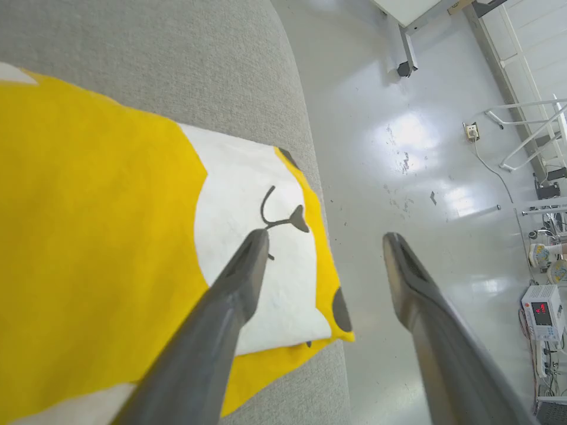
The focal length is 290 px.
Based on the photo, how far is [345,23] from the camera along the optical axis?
3.297ft

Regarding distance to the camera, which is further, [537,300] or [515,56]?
[515,56]

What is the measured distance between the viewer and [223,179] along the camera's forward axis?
163mm

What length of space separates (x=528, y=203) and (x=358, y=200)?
1.82m

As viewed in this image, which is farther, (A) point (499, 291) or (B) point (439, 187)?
(A) point (499, 291)

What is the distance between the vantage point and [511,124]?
1.99m

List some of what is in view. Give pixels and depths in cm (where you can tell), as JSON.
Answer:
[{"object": "garment", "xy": [55, 206]}, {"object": "grey table", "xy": [172, 54], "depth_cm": 18.1}]

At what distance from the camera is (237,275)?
88 mm

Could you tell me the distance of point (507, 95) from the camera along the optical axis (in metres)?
2.13

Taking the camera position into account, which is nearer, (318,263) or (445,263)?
(318,263)

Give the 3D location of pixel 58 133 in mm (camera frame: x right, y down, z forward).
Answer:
(-82, -29, 114)

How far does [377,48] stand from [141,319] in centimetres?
127.4

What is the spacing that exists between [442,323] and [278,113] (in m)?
0.20

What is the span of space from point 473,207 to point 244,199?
1482 mm

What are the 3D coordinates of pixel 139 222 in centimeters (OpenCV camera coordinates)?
(-5.8, 0.4, 12.5)

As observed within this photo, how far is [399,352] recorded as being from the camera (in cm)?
80.8

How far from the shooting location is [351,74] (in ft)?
3.14

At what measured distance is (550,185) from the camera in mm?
2359
